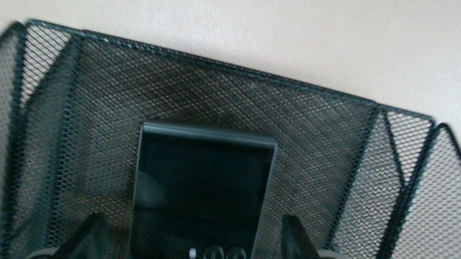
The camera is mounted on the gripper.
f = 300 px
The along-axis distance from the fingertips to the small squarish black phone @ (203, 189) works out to 1.2 cm.
